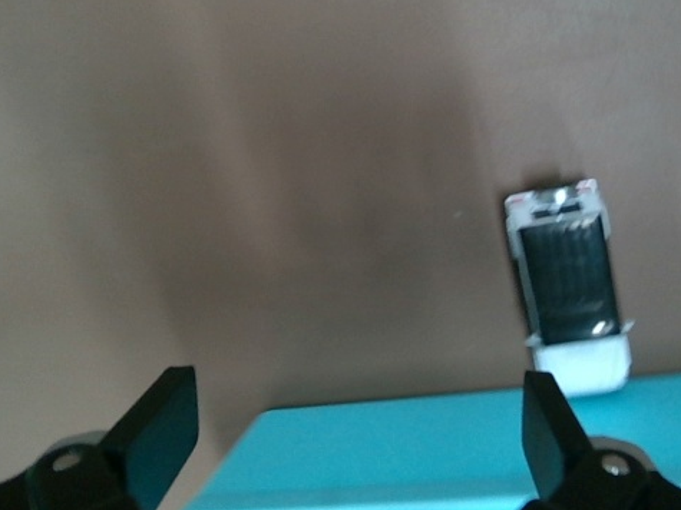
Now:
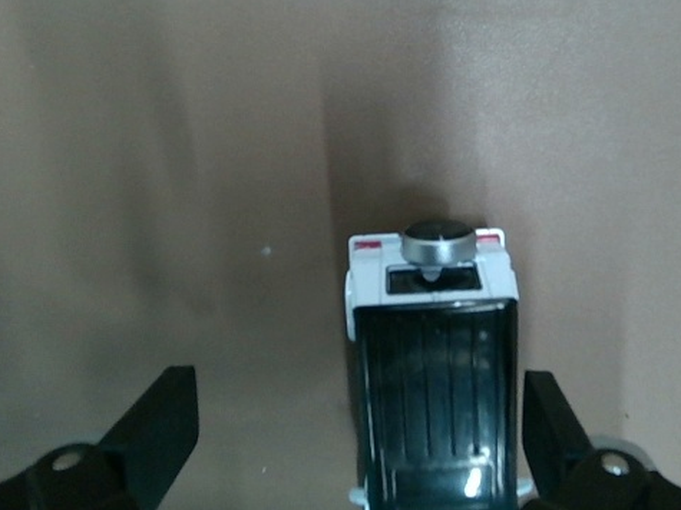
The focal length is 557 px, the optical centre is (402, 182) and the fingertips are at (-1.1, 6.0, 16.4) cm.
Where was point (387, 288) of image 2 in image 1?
[532, 218]
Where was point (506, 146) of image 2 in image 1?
[590, 132]
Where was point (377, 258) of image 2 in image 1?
[524, 205]
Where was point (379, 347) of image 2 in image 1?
[531, 248]
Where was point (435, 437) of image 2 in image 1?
[567, 294]
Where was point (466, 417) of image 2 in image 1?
[584, 282]
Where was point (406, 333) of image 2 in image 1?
[544, 238]
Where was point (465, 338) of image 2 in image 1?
[578, 237]
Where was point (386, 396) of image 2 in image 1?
[537, 274]
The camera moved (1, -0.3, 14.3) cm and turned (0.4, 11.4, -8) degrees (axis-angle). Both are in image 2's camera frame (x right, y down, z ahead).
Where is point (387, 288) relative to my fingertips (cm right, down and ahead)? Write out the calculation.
Same point in image 1: (532, 218)
Lens distortion: small
With the camera's turn undone = (532, 218) rotated by (-0.4, -11.4, 8) degrees = (413, 231)
Disparity in y = 231 − 288 = -57 px
Pixels from centre = 231 − 182 = 49 px
Depth = (focal length × move down − pixels from centre × move ahead) ÷ disparity = (557 × (-0.3) − 49 × 14.3) ÷ (-57) = (-167.1 − 700.7) ÷ (-57) = -867.8 ÷ (-57) = 15.2 cm
Right of the camera = (x − centre x) × depth ÷ focal length = (387 − 402) × 15.2 ÷ 557 = -0.4 cm
Down from the camera = (y − centre y) × depth ÷ focal length = (288 − 182) × 15.2 ÷ 557 = 2.9 cm
From the fingertips = (right, down, depth) − fingertips = (-0.4, 2.9, 15.2) − (-1.1, 6.0, 16.4) = (0.7, -3.1, -1.2) cm
Would the fingertips close on that exact spot? no
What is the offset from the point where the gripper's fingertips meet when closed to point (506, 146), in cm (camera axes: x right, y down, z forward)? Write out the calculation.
Same point in image 1: (590, 132)
Lens distortion: small
With the camera's turn undone = (590, 132) rotated by (-0.4, -11.4, 8) degrees = (478, 156)
Disparity in x = 478 − 506 = -28 px
Pixels from centre = 478 − 402 = 76 px
Depth = (focal length × move right − pixels from centre × move ahead) ÷ disparity = (557 × 1 − 76 × 14.3) ÷ (-28) = (557 − 1086.8) ÷ (-28) = -529.8 ÷ (-28) = 18.9 cm
Right of the camera = (x − centre x) × depth ÷ focal length = (506 − 402) × 18.9 ÷ 557 = 3.5 cm
Down from the camera = (y − centre y) × depth ÷ focal length = (146 − 182) × 18.9 ÷ 557 = -1.2 cm
From the fingertips = (right, down, depth) − fingertips = (3.5, -1.2, 18.9) − (-1.1, 6.0, 16.4) = (4.6, -7.2, 2.5) cm
Would the fingertips close on that exact spot? no
